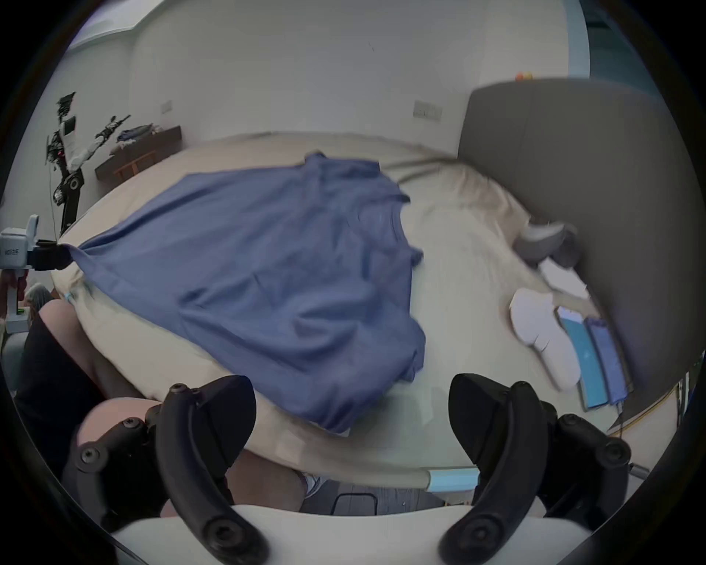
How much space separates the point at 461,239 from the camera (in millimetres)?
301

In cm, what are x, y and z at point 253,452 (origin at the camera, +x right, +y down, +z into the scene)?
(-7.4, 12.5, 10.9)

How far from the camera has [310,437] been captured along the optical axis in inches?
4.85

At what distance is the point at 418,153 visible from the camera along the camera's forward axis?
0.838 meters

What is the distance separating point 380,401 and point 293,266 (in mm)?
163

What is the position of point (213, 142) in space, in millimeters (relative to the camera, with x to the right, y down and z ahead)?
(-1008, -1019, 1060)

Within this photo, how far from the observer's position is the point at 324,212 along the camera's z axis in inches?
12.24

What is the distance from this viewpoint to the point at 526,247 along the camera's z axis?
27.4cm

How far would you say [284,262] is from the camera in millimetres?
228

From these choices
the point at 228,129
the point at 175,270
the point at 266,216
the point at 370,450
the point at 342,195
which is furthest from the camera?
the point at 228,129

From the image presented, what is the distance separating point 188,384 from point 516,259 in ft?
1.530

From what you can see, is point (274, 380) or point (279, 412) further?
point (274, 380)

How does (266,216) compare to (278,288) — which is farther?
(266,216)

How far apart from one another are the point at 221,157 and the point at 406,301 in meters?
0.938

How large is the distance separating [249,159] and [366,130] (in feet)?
2.853

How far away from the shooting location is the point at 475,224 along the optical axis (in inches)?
13.56

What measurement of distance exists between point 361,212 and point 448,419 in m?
0.301

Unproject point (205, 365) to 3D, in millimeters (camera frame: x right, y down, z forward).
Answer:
(-135, 76, 151)

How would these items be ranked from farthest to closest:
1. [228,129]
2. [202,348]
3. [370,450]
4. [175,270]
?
[228,129] → [175,270] → [202,348] → [370,450]

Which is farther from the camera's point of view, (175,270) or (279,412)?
(175,270)

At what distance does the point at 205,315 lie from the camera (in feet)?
0.590

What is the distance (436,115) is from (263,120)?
1.165 m

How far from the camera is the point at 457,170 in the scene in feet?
2.295
